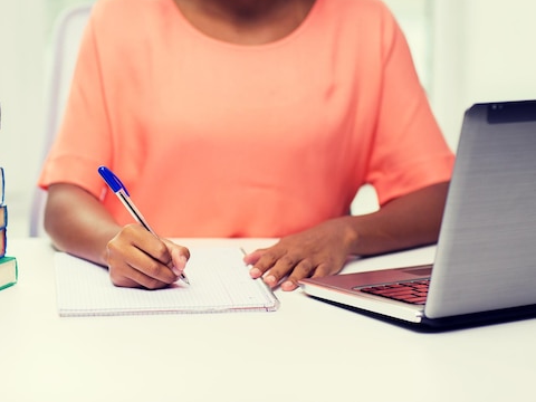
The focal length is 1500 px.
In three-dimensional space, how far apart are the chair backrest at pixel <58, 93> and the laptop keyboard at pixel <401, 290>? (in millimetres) ~762 millimetres.
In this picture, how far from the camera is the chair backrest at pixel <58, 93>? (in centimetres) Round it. ~205 centimetres.
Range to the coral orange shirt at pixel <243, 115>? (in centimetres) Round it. ~188 centimetres.
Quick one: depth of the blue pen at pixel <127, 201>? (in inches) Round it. ~58 inches.
